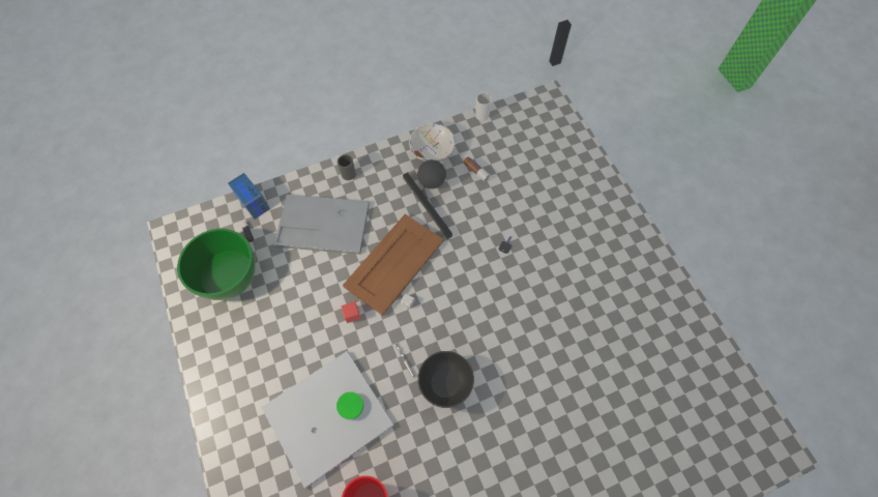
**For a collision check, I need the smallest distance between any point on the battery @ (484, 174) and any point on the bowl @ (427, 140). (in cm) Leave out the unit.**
3.5

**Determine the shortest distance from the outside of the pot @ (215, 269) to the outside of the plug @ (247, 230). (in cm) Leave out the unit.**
2.3

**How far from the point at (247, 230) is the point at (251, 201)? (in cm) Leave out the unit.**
7.0

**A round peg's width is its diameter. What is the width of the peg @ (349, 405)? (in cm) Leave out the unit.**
5.0

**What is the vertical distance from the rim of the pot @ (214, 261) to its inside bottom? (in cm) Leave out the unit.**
6.7

